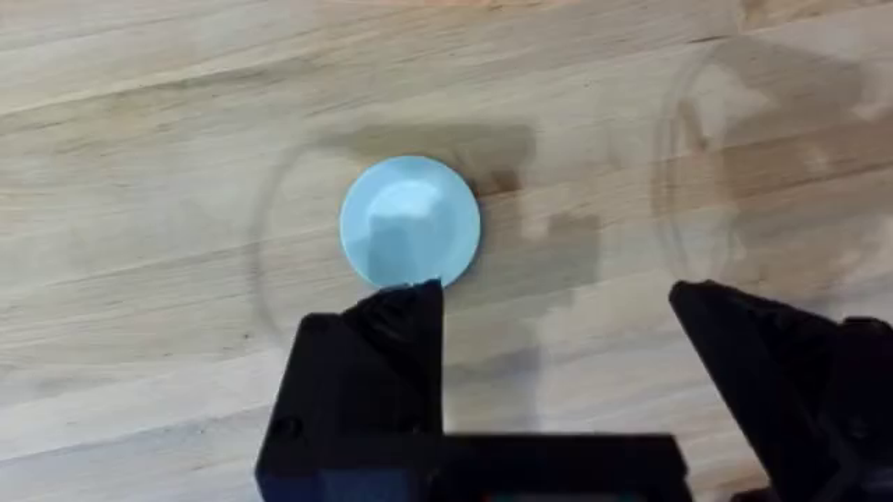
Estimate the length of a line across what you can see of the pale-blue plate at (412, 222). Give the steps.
Physical span ≈ 11.6 cm
Opposite edges: (339, 222), (480, 222)
Span in pixels = 480 - 339 = 141 px
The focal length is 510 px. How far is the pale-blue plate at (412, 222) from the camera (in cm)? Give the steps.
Distance = focal length × physical span / span in pixels = 510 × 11.6 / 141 = 42.0 cm
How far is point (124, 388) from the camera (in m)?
0.430
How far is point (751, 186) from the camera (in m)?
0.437
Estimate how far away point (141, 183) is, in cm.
41.0
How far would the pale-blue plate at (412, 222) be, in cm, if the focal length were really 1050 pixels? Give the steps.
Distance = focal length × physical span / span in pixels = 1050 × 11.6 / 141 = 86.4 cm
